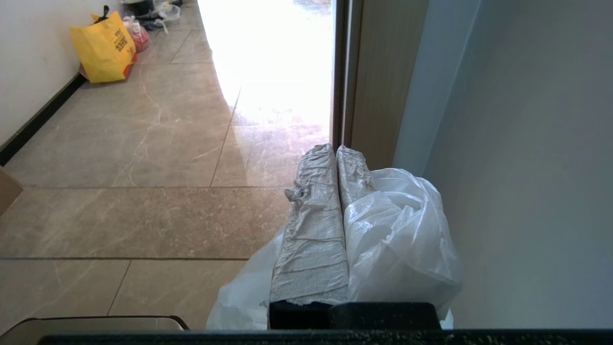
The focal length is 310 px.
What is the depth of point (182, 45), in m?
1.737
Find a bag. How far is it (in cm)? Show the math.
Pixel: (103, 42)
Edge pixels: (80, 59), (132, 41)
Size in the image = sqrt((132 - 80)^2 + (59 - 41)^2) = 55 px
True size ≈ 25.7 cm
Distance from the camera = focal length * true size / size in the image = 310 * 25.7 / 55 = 144.9 cm
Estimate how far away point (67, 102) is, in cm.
137.6
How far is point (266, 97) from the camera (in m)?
1.343
